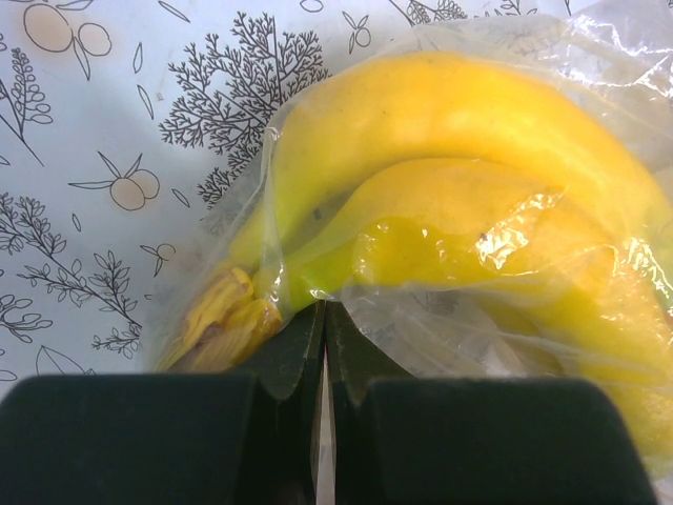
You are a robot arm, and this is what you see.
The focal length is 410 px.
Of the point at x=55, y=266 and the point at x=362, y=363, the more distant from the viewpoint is the point at x=55, y=266.
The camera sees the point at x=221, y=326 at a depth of 4.6 inches.
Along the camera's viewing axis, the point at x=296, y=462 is 2.4 inches out.
